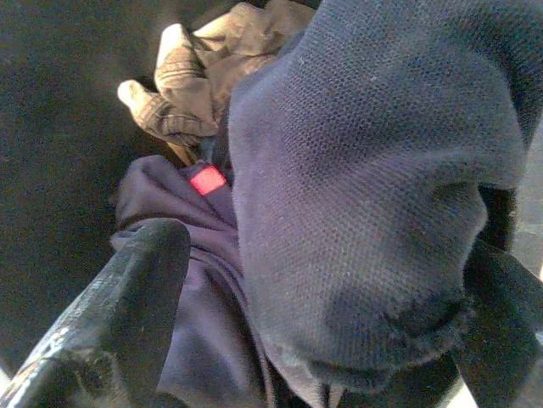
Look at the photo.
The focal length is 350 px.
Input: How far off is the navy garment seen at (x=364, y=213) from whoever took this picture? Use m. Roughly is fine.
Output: I'd say 0.06 m.
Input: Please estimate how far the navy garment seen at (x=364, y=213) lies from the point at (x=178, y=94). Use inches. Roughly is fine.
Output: About 9 in, straight-line.
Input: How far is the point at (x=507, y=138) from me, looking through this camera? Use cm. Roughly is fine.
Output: About 6 cm from the camera.
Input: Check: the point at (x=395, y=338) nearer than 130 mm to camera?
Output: yes
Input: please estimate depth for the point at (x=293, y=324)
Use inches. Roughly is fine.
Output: It's 3 in away.
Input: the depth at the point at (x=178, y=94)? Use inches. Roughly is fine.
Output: That's 10 in.
